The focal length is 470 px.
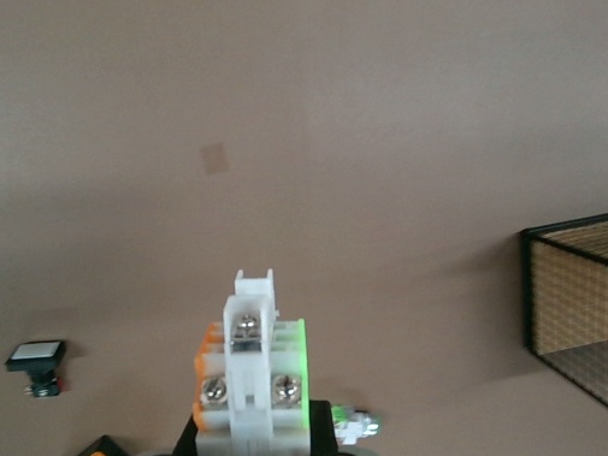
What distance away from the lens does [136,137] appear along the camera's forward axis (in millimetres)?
470

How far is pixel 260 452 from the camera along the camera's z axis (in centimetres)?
12.1

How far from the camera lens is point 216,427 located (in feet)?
0.407

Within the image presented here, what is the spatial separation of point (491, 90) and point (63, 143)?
1.476 ft

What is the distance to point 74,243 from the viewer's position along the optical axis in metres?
0.480

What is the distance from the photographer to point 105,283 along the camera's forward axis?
1.616 ft

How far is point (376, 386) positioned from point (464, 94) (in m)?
0.351

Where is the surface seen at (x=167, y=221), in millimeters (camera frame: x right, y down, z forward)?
(-144, -6, 490)

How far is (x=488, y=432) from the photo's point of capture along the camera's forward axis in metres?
0.600

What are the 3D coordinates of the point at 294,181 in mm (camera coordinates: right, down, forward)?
(-11, -49, 501)

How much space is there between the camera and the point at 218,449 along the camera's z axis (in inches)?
4.78

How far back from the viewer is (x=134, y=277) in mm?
496

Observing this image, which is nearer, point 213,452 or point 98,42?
point 213,452

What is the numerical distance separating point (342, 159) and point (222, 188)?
131mm

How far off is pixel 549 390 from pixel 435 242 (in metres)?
0.266

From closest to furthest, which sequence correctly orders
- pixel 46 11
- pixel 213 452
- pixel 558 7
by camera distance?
pixel 213 452
pixel 46 11
pixel 558 7

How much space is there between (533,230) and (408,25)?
10.61 inches

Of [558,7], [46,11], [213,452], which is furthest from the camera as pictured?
[558,7]

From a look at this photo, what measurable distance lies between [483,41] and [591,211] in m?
0.240

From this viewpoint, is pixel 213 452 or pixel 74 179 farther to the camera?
pixel 74 179

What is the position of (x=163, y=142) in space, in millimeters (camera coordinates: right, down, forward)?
(-143, -86, 474)

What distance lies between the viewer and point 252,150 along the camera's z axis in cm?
48.9

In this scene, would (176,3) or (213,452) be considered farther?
(176,3)
